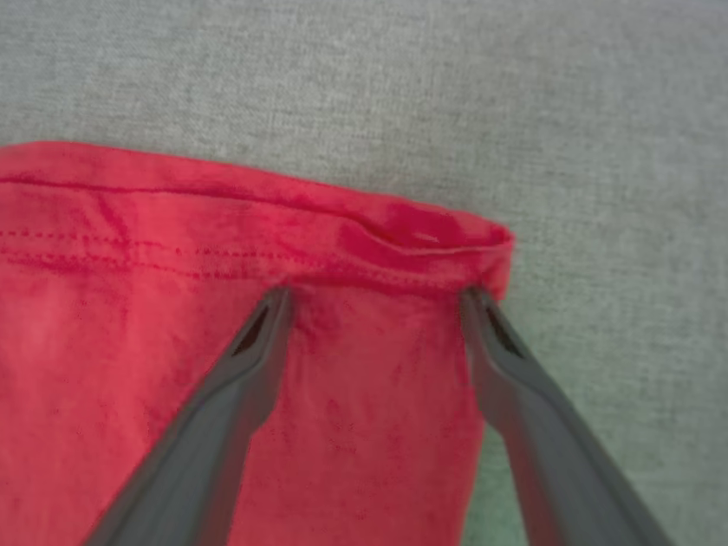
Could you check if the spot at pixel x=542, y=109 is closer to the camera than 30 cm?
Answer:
Yes
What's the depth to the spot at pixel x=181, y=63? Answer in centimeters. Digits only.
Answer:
12.4
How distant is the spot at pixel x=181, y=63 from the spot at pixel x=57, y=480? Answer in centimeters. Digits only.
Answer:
11.8
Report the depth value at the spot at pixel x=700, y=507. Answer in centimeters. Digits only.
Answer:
10.1
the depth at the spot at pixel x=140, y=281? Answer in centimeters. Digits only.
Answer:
11.0
